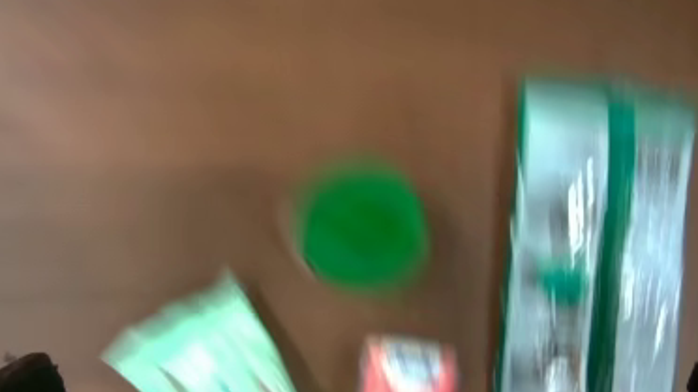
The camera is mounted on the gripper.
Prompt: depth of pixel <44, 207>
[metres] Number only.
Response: 0.343

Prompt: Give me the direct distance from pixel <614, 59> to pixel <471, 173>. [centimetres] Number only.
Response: 12.7

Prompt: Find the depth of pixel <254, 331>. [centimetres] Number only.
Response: 34.0

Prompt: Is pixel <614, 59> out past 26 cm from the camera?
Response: yes

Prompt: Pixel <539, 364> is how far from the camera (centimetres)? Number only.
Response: 37.0

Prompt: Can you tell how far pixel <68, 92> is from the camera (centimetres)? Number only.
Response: 34.6

